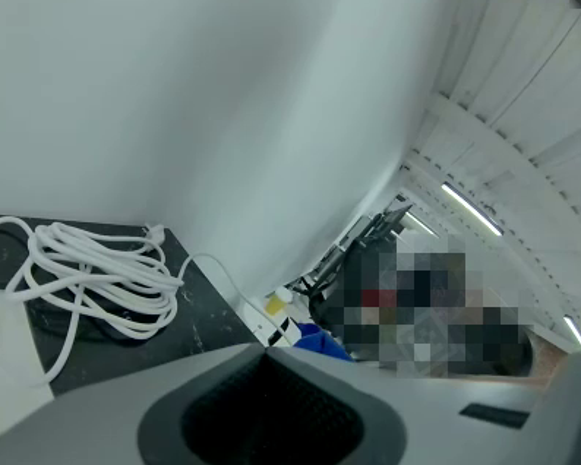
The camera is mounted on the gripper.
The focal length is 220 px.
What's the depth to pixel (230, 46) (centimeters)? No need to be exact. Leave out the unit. 43
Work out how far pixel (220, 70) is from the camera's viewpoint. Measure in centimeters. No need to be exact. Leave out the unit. 46
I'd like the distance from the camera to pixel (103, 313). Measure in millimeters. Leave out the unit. 241
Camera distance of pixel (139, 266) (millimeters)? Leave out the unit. 349
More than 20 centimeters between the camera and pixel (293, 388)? No.
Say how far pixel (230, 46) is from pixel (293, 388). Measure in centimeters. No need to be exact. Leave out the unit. 64
